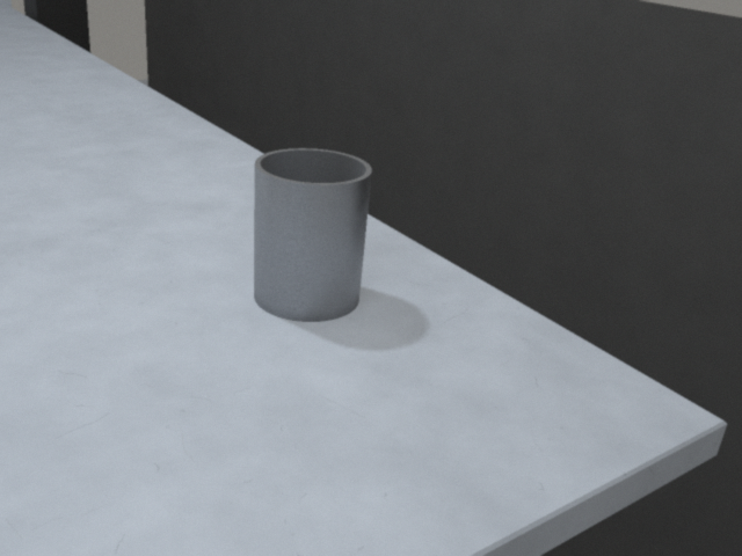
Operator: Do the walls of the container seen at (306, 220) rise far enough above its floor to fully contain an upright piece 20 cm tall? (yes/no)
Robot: No
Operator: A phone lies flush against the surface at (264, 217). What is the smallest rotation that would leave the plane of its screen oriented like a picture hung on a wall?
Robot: 1°
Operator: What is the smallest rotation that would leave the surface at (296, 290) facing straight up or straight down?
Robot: 89°
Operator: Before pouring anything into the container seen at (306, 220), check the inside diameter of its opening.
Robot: 8 cm
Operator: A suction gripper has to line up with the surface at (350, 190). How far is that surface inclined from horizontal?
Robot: 90°
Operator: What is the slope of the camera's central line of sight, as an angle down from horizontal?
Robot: 26°
